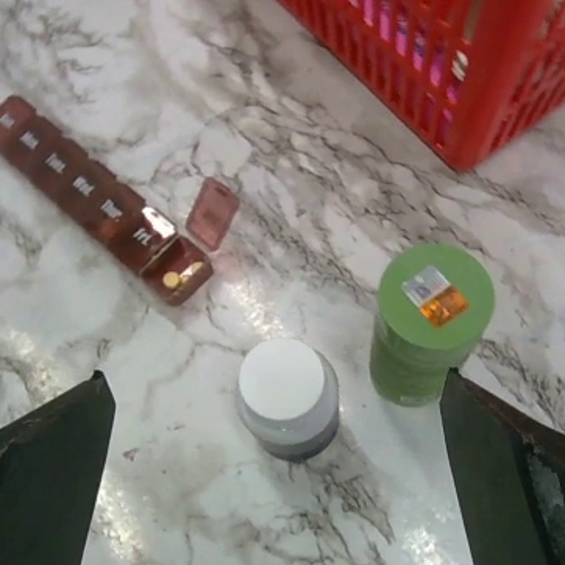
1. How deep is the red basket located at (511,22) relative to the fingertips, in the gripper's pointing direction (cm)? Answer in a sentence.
Counting only the direction the gripper points, the red basket located at (511,22) is ahead of the jaw tips by 18 centimeters.
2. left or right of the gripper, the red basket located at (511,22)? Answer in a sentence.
The red basket located at (511,22) is positioned to the gripper's right.
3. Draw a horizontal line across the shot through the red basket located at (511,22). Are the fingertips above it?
No.
